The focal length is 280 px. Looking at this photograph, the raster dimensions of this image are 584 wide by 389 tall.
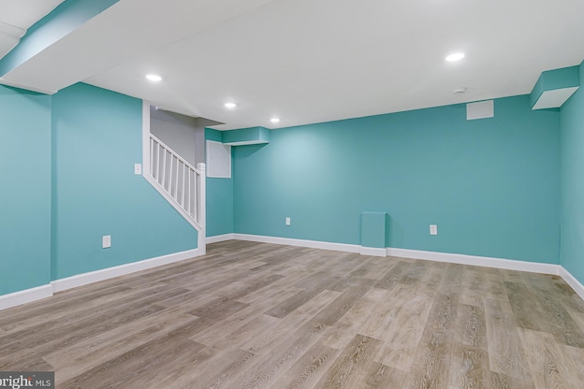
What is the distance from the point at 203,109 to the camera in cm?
419

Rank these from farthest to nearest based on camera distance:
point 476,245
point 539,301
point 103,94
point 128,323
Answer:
point 476,245, point 103,94, point 539,301, point 128,323

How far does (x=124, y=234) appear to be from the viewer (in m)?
3.38

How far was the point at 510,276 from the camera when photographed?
3.33 meters

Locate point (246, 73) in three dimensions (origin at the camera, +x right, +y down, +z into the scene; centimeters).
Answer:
(-46, -122, 285)

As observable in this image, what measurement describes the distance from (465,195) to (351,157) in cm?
173

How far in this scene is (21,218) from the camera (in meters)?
2.49

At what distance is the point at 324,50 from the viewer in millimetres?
2377

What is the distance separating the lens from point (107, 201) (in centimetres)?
321

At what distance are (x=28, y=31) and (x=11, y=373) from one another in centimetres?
226

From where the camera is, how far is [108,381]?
145 cm

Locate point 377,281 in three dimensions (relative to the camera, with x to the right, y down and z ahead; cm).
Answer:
(94, 96, 313)

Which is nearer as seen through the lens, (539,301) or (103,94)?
(539,301)

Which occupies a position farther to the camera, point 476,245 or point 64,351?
point 476,245

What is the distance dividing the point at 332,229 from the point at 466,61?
3048 millimetres

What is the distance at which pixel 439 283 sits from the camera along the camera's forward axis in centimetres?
307

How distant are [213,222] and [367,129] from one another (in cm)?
324

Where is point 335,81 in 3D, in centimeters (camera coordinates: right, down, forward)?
(47, -122, 307)

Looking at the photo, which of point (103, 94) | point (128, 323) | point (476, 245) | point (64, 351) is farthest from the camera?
point (476, 245)

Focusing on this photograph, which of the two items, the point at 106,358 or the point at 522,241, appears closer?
the point at 106,358

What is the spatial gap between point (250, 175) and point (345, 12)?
4.12 meters

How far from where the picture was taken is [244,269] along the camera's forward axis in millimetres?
3573

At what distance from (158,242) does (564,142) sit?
16.3 ft
